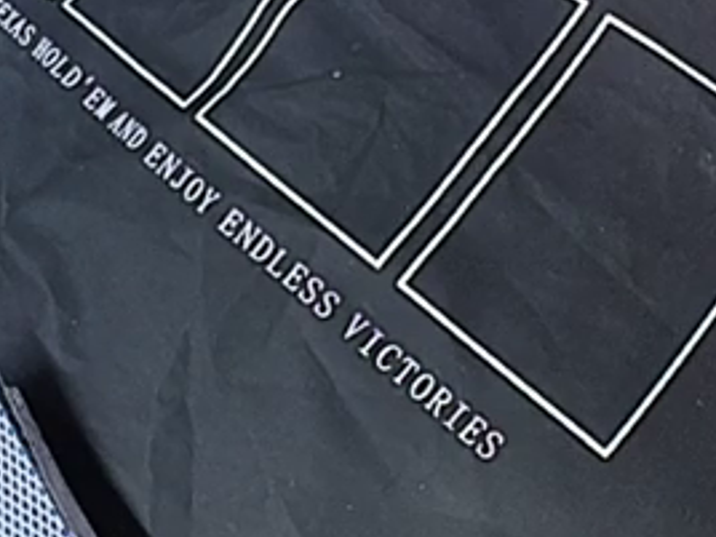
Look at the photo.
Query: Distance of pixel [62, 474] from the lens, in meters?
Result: approximately 0.251 m
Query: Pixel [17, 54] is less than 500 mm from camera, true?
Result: yes
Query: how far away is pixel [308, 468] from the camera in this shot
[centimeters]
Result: approximately 23.5 cm
